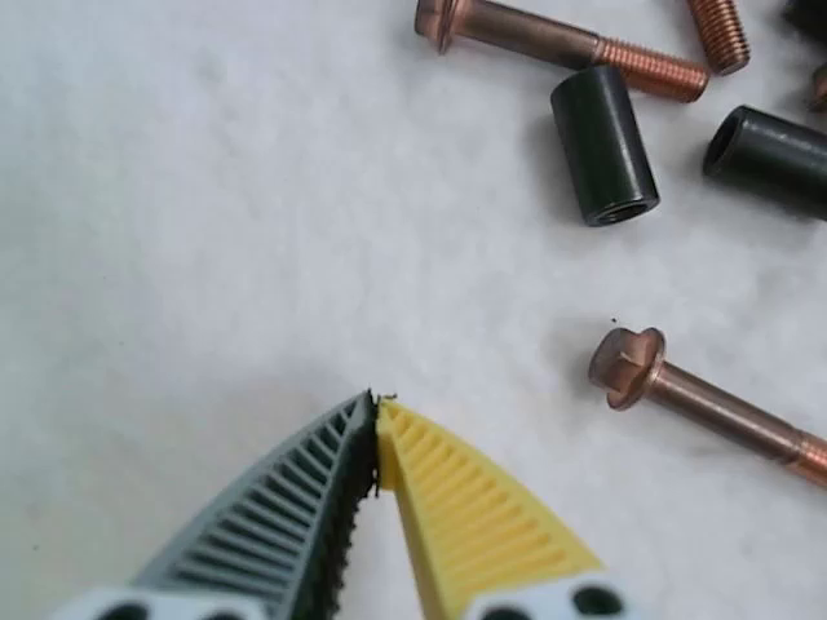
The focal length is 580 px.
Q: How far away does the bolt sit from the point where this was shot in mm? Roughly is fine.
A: 124 mm.
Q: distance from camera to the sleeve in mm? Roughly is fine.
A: 130 mm from the camera.
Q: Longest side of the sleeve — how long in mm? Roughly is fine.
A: Around 35 mm, longest side.
